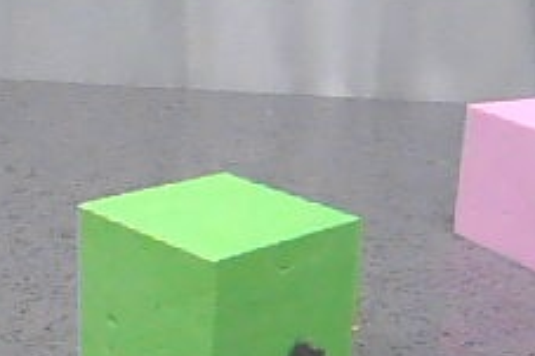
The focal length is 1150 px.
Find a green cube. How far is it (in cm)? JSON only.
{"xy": [206, 274], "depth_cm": 30.5}
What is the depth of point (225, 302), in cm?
30.9
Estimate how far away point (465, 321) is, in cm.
43.2
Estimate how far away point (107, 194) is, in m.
0.56
